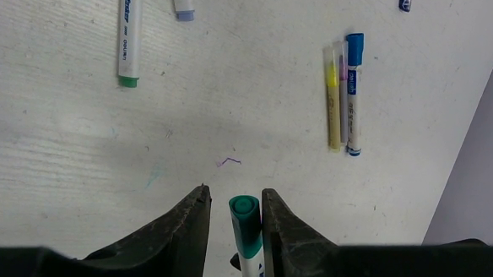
how far forward along the gripper's pointing direction is the teal-green cap at pixel (x=127, y=82) relative to the finger tips -> 9.3 cm
fingertips to the small purple scribble at pixel (x=230, y=159) under 26 cm? -> yes
Along the approach direction, how far must the gripper still advance to reach the white pen at pixel (x=355, y=40)? -> 22.5 cm
Does the end effector need a leftward or rightward shift to align with the white pen at pixel (x=355, y=40)? -> right
Before grasping the teal-green cap at pixel (x=127, y=82), does the gripper need to go left? -> yes
